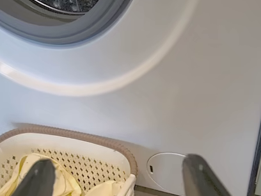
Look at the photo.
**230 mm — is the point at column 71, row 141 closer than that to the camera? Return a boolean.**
False

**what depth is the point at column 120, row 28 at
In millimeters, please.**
Approximately 417 mm.

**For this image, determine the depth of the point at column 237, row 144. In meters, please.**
It's roughly 0.44 m from the lens.

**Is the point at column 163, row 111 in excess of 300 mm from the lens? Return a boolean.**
True

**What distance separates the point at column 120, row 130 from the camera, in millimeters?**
Looks like 515 mm.

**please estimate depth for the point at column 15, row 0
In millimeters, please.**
501 mm from the camera.

